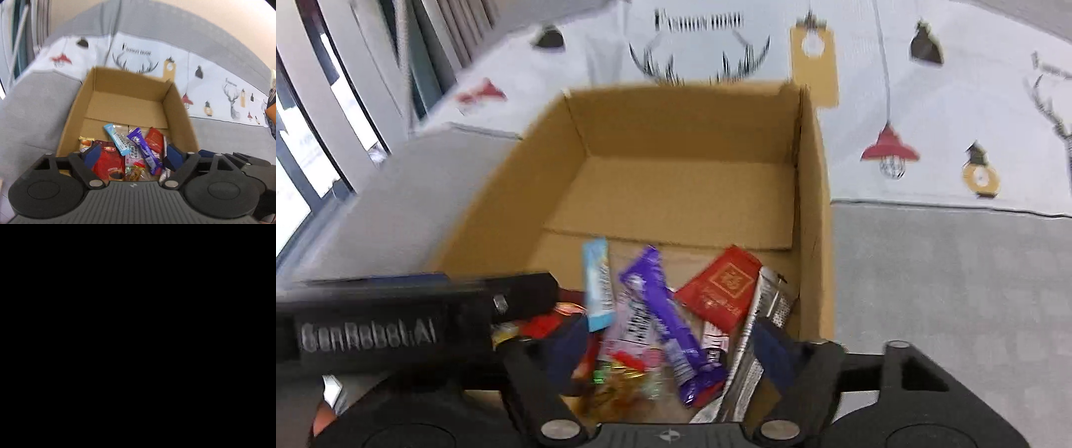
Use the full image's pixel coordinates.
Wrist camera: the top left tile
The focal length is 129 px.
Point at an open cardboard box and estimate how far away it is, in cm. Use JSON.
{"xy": [179, 110], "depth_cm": 36.7}
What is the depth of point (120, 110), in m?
0.410
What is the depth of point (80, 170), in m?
0.070
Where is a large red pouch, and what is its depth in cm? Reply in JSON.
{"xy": [108, 161], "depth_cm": 26.9}
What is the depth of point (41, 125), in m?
0.187
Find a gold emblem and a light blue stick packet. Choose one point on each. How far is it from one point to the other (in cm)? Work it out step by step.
Gold emblem: at (154, 142), depth ≈ 34.4 cm
Light blue stick packet: at (117, 139), depth ≈ 31.0 cm
Offset across the image ≈ 9.7 cm
Depth offset = 34.4 - 31.0 = 3.4 cm
Total distance = sqrt(offset across the image^2 + depth offset^2) = sqrt(9.7^2 + 3.4^2) = 10.3 cm
